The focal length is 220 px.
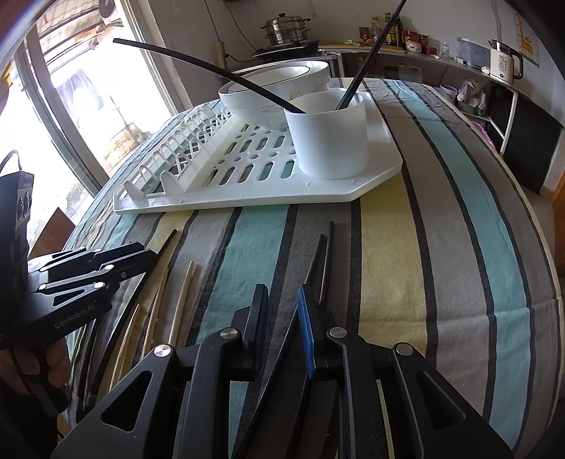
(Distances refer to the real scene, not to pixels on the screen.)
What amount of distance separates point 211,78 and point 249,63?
26.1cm

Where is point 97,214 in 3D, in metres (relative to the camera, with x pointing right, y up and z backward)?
(-0.349, 0.043, -0.302)

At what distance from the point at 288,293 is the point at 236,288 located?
0.04 meters

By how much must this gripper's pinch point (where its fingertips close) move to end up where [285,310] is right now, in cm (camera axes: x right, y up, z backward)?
(0.2, -1.0, -0.3)

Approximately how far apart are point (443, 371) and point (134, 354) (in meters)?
0.22

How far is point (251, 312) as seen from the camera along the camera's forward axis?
3.71 inches

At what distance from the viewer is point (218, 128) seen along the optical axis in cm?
31.0

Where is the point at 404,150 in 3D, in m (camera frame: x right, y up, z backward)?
(0.138, 0.097, -0.201)

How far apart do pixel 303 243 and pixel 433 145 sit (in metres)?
0.20

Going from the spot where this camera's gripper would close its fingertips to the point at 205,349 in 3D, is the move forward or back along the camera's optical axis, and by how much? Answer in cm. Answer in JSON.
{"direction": "back", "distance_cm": 6.2}

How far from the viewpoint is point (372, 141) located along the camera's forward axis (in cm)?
19.3

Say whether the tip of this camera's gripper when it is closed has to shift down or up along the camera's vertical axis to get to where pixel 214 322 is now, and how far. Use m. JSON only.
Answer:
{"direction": "down", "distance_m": 0.022}

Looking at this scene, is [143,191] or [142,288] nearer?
[142,288]

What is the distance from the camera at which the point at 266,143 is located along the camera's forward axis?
0.25 m

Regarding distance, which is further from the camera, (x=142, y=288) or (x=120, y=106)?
(x=120, y=106)

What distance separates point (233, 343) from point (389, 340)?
0.09 m

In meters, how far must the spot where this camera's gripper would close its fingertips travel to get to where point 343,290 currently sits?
0.04

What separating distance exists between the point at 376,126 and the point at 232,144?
0.19m

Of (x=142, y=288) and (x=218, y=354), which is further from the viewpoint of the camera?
(x=142, y=288)

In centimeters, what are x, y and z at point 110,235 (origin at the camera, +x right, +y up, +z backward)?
(-24.3, 0.2, -24.0)

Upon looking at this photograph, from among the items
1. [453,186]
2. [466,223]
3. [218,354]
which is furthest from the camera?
[453,186]

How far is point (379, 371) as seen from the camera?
6.3 centimetres

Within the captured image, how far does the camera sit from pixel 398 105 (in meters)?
0.27

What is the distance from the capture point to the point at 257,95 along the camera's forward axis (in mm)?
203

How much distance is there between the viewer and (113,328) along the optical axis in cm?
14.9

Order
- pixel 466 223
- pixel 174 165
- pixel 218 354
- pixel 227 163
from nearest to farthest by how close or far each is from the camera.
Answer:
pixel 218 354
pixel 466 223
pixel 227 163
pixel 174 165

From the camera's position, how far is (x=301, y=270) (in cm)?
14.7
